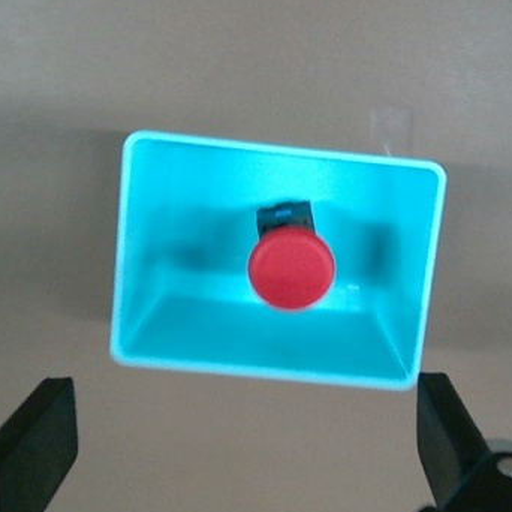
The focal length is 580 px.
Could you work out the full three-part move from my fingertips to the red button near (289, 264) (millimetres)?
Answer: 12 millimetres right, 13 millimetres up, 90 millimetres forward
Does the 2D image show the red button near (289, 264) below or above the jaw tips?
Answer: above
